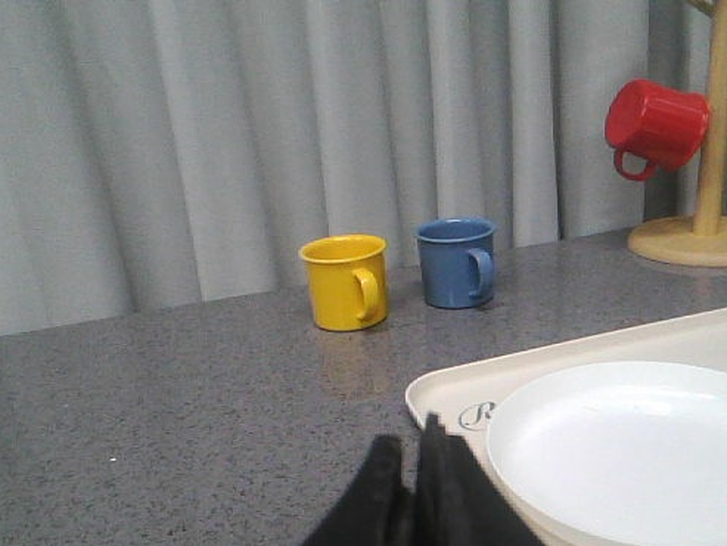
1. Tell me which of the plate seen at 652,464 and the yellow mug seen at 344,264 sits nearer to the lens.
the plate
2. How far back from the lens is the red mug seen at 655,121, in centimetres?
67.2 cm
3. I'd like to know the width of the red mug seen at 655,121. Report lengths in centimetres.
9.4 cm
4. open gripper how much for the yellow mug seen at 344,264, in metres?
0.069 m
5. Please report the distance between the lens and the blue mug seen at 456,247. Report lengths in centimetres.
63.7 cm
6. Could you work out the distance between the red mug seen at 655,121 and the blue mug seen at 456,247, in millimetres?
223 mm
